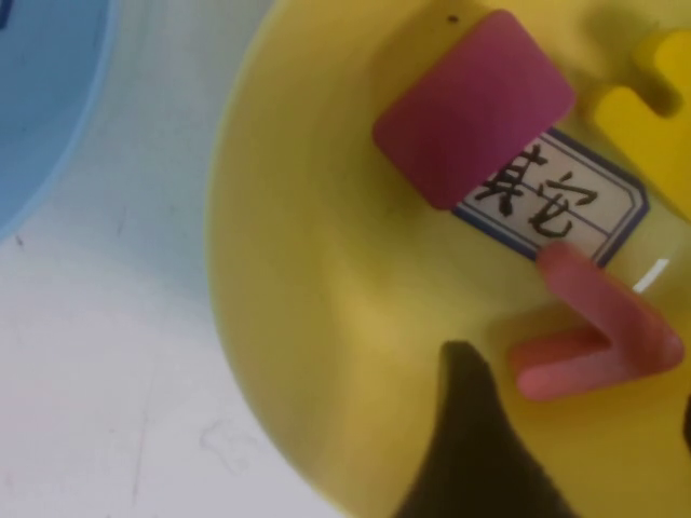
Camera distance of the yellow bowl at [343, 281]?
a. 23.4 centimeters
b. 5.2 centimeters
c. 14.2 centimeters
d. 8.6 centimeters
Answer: c
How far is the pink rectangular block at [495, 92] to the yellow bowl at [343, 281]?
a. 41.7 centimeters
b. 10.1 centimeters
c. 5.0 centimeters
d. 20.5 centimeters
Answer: c
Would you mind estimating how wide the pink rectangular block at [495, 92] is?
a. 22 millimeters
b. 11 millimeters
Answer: a
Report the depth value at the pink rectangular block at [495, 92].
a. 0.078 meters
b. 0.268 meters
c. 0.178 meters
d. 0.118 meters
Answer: d
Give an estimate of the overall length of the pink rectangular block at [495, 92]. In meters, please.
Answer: 0.032 meters
